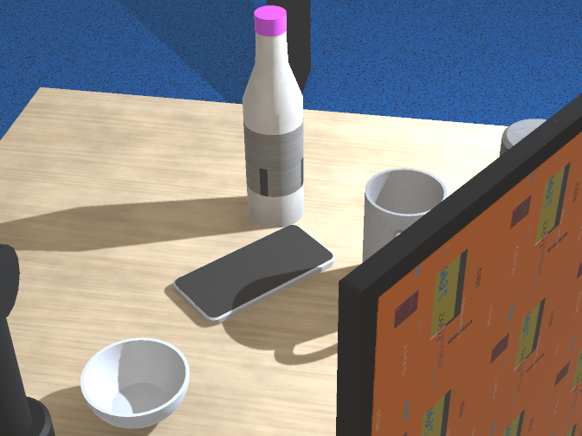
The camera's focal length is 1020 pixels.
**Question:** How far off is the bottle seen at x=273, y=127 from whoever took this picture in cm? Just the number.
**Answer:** 98.9

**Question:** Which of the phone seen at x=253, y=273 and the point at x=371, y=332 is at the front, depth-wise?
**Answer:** point at x=371, y=332

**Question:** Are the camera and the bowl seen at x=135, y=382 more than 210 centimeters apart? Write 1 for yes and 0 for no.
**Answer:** 0

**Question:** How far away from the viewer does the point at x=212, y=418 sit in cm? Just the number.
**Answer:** 85.8

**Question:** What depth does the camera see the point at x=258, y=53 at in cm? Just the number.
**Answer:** 96.3

